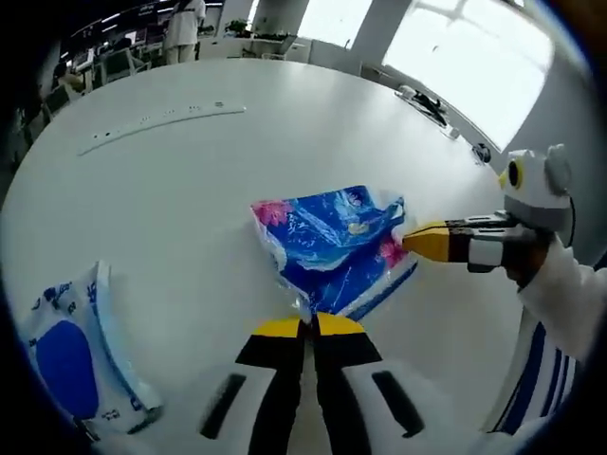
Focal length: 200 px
please estimate depth for the spot at (416, 354) Answer: Approx. 12.1cm.
The spot at (416, 97): more than 260cm from the lens or not? Reply YES or NO. Answer: NO.
Between the spot at (383, 237) and the spot at (229, 358), which is at greater depth? Answer: The spot at (383, 237).
